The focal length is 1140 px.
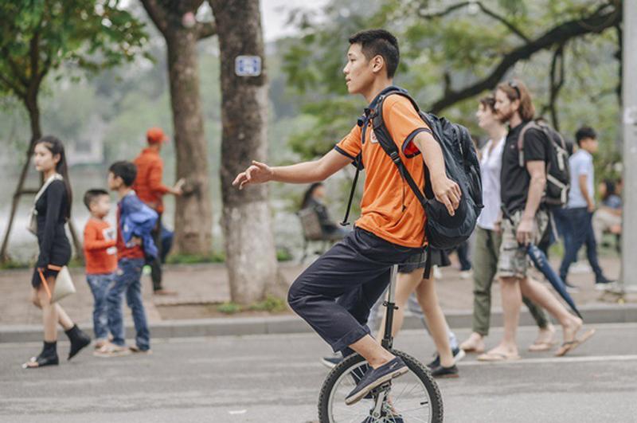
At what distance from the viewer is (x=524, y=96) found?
25.6 ft

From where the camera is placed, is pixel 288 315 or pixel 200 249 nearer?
pixel 288 315

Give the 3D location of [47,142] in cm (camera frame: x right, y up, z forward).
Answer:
(-185, 47, 780)

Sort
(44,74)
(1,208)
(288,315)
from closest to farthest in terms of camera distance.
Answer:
(288,315), (44,74), (1,208)

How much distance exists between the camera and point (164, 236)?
44.1ft

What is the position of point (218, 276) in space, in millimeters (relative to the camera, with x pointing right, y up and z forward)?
(-1178, -760, 13492)

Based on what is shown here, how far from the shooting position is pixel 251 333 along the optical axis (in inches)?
380

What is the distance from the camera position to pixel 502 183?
7.83 meters

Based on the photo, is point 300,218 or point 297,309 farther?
point 300,218

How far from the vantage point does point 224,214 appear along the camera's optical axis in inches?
415

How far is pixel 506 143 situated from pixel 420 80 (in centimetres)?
1119

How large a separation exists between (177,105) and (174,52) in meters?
0.72

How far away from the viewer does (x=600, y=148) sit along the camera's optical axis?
21203 mm

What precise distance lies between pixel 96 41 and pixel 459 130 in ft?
31.6

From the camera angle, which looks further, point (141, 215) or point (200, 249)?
point (200, 249)

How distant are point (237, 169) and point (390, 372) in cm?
556

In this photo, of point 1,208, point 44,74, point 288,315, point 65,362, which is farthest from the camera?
point 1,208

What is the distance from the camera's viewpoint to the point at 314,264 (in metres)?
5.06

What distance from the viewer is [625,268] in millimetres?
10578

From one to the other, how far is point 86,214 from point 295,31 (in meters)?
19.5

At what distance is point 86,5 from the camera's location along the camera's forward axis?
13.7 metres

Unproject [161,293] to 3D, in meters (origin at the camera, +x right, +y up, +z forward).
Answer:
(-1.60, -0.84, 11.66)

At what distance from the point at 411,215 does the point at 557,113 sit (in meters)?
15.7
